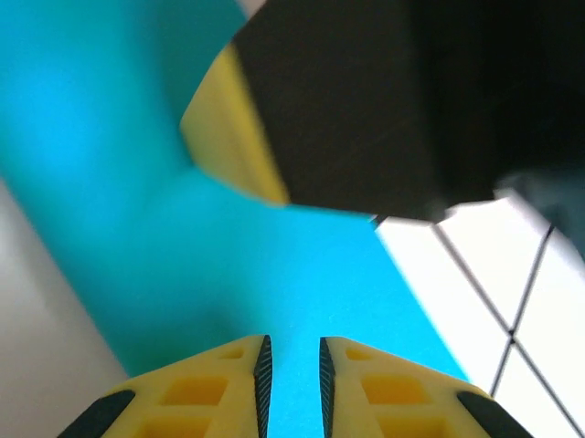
Operator: How far is the spot at (156, 98) from me, looking through this camera in m? Round it. Just the number.
Robot: 0.10
Operator: Is the spot at (141, 245) less than 0.05 m away from where the picture was taken? Return a boolean.
Robot: false
Operator: is the spot at (90, 28) behind the spot at (282, 81) depth-wise
Return a boolean.
Robot: true
Operator: What is the distance between the camera and the spot at (498, 325) in m? Round it. Just the number.
Robot: 0.18
